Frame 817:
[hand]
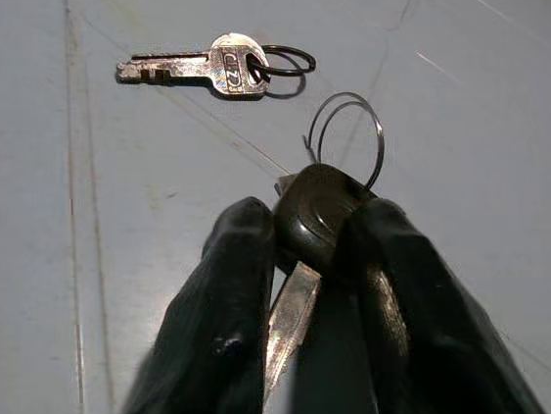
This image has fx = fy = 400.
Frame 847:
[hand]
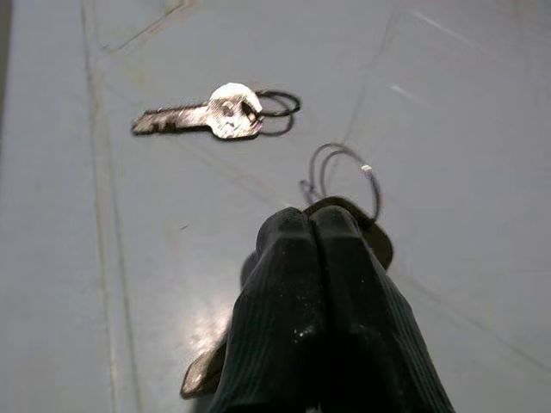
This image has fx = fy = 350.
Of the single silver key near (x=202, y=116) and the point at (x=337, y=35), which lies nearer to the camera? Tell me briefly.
the single silver key near (x=202, y=116)
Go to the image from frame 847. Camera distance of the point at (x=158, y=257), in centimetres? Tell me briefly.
That's 11.0 cm.
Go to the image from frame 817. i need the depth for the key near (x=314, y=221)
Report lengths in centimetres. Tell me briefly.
Roughly 10.3 cm.
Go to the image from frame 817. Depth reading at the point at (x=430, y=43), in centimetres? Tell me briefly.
The depth is 18.8 cm.
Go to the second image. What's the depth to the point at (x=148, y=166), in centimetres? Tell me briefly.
It's 12.4 cm away.
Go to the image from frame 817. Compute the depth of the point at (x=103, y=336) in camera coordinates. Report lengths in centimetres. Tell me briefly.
Roughly 8.7 cm from the viewpoint.
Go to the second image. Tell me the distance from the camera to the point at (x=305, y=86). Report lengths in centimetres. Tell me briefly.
I'd estimate 16.5 cm.
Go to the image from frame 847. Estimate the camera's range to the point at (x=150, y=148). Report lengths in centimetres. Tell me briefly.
Depth: 12.9 cm.
